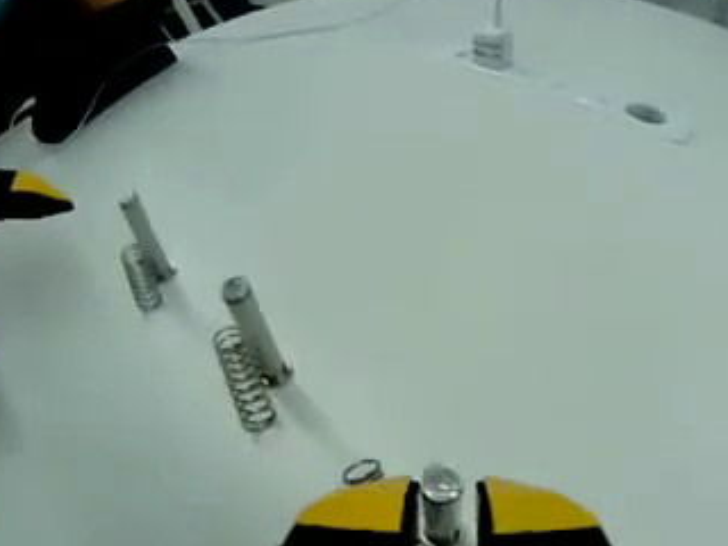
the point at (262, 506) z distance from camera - 7 inches
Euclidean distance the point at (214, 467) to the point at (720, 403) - 9 inches
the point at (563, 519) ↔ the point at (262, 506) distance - 5 inches
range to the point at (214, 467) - 7 inches
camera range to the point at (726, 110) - 14 inches
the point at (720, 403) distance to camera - 7 inches
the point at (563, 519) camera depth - 3 inches
